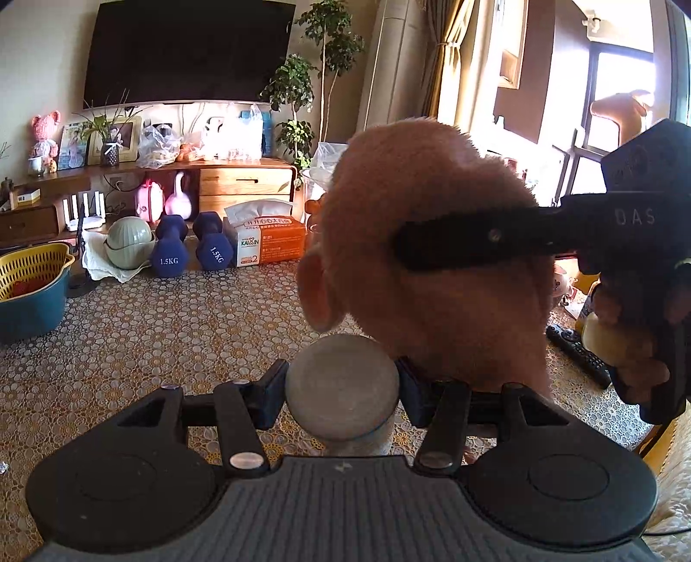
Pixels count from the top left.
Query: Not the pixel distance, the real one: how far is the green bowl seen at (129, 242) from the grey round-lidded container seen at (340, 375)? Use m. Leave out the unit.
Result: 0.472
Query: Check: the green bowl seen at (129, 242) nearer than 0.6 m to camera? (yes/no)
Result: yes
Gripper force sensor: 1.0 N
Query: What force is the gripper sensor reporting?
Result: It reads 1.0 N.
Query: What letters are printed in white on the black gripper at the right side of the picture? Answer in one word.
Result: DAS
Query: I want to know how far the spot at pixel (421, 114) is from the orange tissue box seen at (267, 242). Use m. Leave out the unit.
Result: 1.439
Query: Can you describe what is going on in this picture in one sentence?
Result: In a living room, a black gripper in the foreground holds a pale round object while a hand-held black gripper at the right holds a fuzzy pinkish plush toy.
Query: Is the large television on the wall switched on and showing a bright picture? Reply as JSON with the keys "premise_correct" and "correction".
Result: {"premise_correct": false, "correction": "The television screen is dark, with no bright picture showing."}
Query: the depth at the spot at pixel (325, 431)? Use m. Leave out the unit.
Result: 0.110
